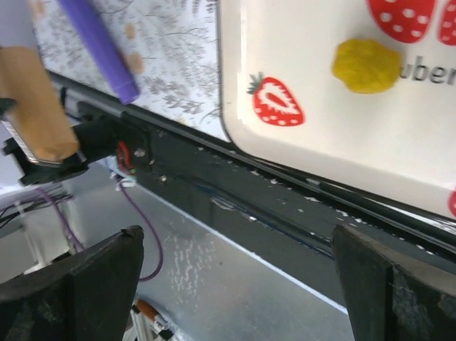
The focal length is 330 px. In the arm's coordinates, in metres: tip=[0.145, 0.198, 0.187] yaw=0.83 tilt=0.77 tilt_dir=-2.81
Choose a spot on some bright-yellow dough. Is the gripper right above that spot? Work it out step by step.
Bright-yellow dough: pixel (366, 67)
Going straight down, the gripper lands at: (383, 122)
Gap right in the image ≈ -0.011 m
Gap up in the image ≈ 0.047 m
Image right, in the arm's axes = (cos(yaw), sin(yaw)) = (cos(0.83), sin(0.83)) = (0.675, 0.738)
Image up, in the arm's axes = (-sin(yaw), cos(yaw)) = (-0.738, 0.675)
Move = gap right × image right + gap up × image up = -0.011 × (0.675, 0.738) + 0.047 × (-0.738, 0.675) = (-0.042, 0.024) m
New position = tip + move = (0.145, 0.198) + (-0.042, 0.024) = (0.103, 0.222) m
Distance to move = √((-0.042)² + 0.024²) = 0.048 m
Lined up (within 0.02 m)? 0.048 ≥ 0.02, so no
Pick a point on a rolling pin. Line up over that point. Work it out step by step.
Rolling pin: pixel (38, 118)
Going straight down, the gripper lands at: (383, 122)
Gap right in the image ≈ -0.210 m
Gap up in the image ≈ 0.007 m
Image right, in the arm's axes = (cos(yaw), sin(yaw)) = (cos(0.83), sin(0.83)) = (0.675, 0.738)
Image up, in the arm's axes = (-sin(yaw), cos(yaw)) = (-0.738, 0.675)
Move = gap right × image right + gap up × image up = -0.210 × (0.675, 0.738) + 0.007 × (-0.738, 0.675) = (-0.147, -0.150) m
New position = tip + move = (0.145, 0.198) + (-0.147, -0.150) = (-0.002, 0.048) m
Distance to move = √((-0.147)² + (-0.150)²) = 0.210 m
Already lined up (within 0.02 m)? 0.210 ≥ 0.02, so no
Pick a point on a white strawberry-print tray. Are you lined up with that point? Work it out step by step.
White strawberry-print tray: pixel (443, 143)
Going straight down, the gripper lands at: (383, 122)
Gap right in the image ≈ 0.046 m
Gap up in the image ≈ -0.006 m
Image right, in the arm's axes = (cos(yaw), sin(yaw)) = (cos(0.83), sin(0.83)) = (0.675, 0.738)
Image up, in the arm's axes = (-sin(yaw), cos(yaw)) = (-0.738, 0.675)
Move = gap right × image right + gap up × image up = 0.046 × (0.675, 0.738) + (-0.006) × (-0.738, 0.675) = (0.035, 0.030) m
New position = tip + move = (0.145, 0.198) + (0.035, 0.030) = (0.180, 0.228) m
Distance to move = √(0.035² + 0.030²) = 0.046 m
Lined up (within 0.02 m)? 0.046 ≥ 0.02, so no
